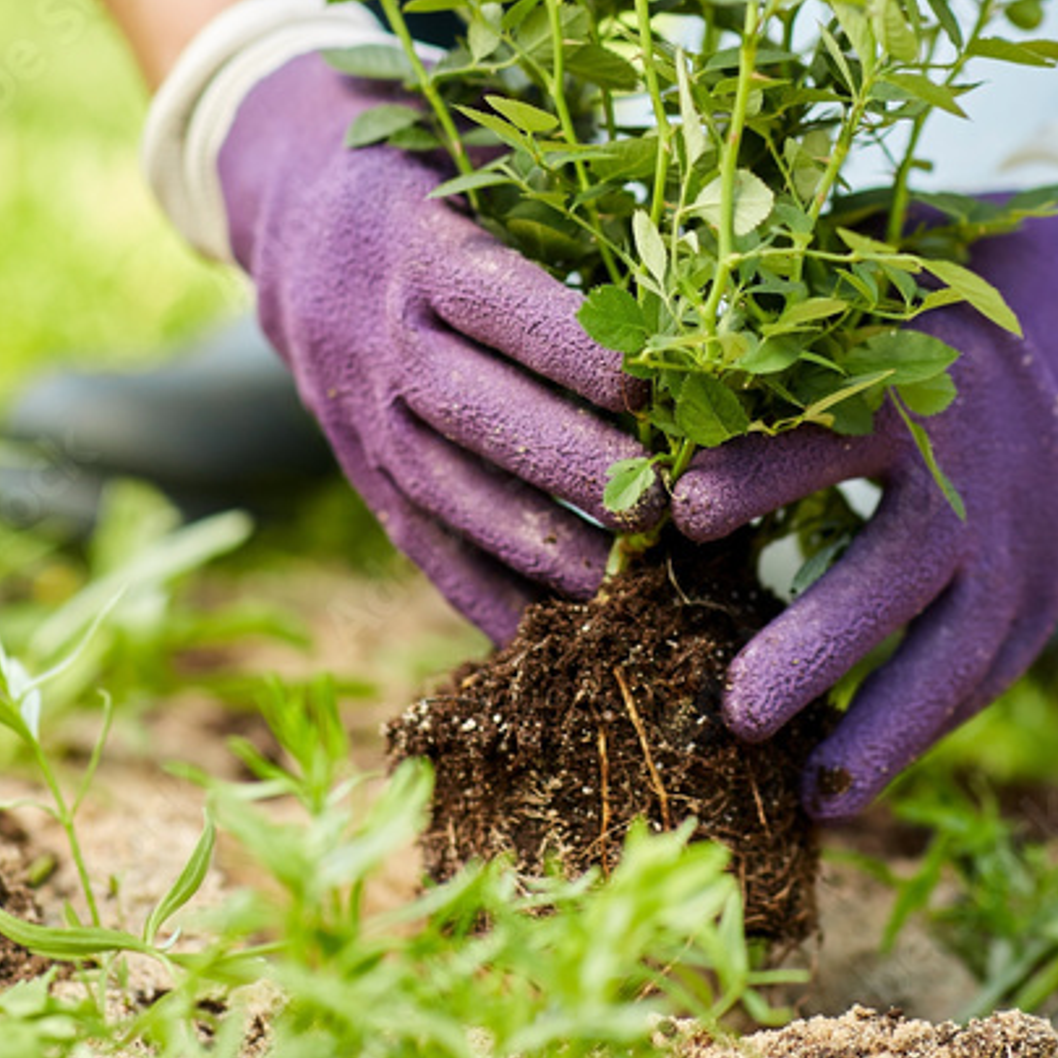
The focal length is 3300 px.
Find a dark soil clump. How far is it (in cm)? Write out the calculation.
Position in the image: (623, 740)
Edge pixels: (403, 714), (805, 756)
Apparent size = sqrt((805 - 403)**2 + (756 - 714)**2) = 404 px
Physical size ~ 10.3 cm
Distance from the camera = focal length * physical size / apparent size = 3300 * 10.3 / 404 = 84.1 cm
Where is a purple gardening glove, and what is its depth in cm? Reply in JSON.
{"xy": [918, 531], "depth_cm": 84.7}
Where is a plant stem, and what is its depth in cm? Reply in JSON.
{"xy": [398, 19], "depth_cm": 81.2}
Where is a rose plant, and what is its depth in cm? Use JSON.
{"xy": [727, 6], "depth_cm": 84.5}
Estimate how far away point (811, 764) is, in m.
0.865
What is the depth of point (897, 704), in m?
0.862
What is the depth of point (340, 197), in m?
0.883
